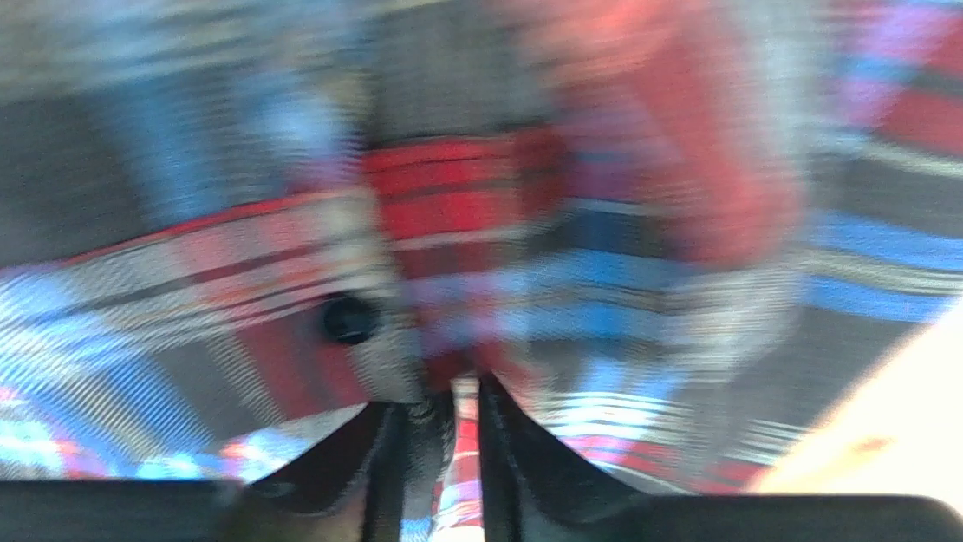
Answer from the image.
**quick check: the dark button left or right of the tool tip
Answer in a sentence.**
I'd say left.

